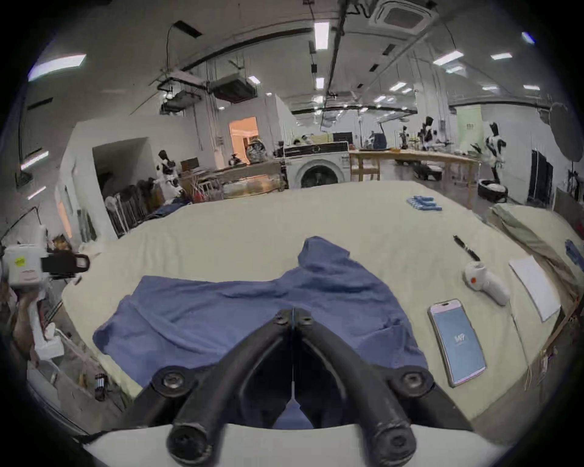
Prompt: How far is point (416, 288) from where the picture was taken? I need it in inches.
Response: 10.7 in

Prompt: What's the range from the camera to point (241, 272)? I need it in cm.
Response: 41.5 cm

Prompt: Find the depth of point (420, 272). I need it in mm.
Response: 307 mm

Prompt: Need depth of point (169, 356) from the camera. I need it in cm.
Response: 20.7 cm

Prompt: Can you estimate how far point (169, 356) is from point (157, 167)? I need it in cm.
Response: 432.6 cm

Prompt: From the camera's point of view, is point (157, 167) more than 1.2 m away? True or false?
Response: true

